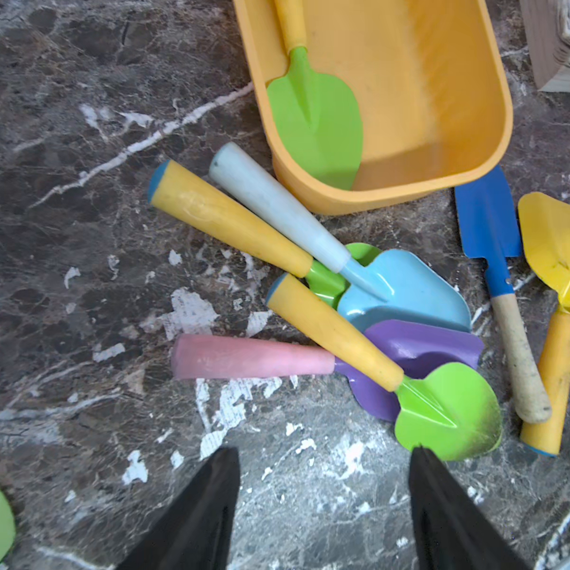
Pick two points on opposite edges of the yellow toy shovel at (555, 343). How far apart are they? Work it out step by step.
Physical size ≈ 19.6 cm
Edges: (553, 198), (557, 454)
Size in pixels = sqrt((557 - 553)^2 + (454 - 198)^2) = 256 px
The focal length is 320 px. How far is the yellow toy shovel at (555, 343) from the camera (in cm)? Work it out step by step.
Distance from the camera = focal length * physical size / size in pixels = 320 * 19.6 / 256 = 24.5 cm
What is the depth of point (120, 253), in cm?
20.9
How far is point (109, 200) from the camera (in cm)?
21.1
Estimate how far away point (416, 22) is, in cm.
26.2
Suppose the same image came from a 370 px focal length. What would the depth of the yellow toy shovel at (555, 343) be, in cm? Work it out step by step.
Distance from the camera = focal length * physical size / size in pixels = 370 * 19.6 / 256 = 28.3 cm
